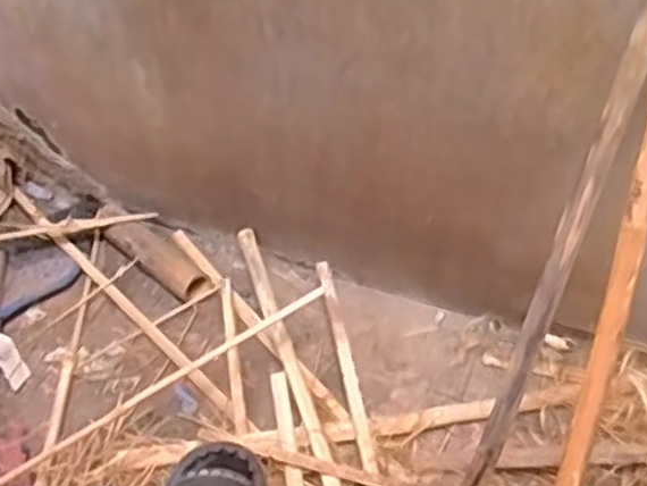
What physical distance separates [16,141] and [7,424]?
0.496 metres

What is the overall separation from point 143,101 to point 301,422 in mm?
531

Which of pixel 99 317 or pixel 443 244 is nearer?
pixel 443 244

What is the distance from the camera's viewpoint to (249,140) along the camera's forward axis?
1151 millimetres

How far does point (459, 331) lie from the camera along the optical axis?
1.197 meters

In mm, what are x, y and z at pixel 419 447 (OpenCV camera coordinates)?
(133, 283, 1072)

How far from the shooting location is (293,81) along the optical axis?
103.4 cm

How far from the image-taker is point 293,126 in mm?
1096

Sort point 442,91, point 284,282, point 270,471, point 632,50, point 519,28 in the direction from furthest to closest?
1. point 284,282
2. point 270,471
3. point 442,91
4. point 519,28
5. point 632,50

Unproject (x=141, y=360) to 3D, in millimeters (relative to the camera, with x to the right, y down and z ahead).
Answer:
(-279, 180, 1203)

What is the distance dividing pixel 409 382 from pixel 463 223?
0.253 meters

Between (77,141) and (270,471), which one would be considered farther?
(77,141)

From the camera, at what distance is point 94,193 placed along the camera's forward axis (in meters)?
1.407

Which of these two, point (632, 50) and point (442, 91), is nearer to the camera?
point (632, 50)

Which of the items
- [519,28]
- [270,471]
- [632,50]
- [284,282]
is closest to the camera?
[632,50]

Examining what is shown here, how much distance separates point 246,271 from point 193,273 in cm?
8.7

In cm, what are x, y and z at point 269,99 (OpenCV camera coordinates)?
(-7.4, -19.8, 107.6)

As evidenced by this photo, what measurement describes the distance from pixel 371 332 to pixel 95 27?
60.3 centimetres

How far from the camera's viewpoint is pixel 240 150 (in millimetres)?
1174

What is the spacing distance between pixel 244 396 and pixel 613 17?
2.337 ft

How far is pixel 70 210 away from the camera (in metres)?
1.418

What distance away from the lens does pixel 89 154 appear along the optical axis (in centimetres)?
133.3

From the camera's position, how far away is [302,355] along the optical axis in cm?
117.9
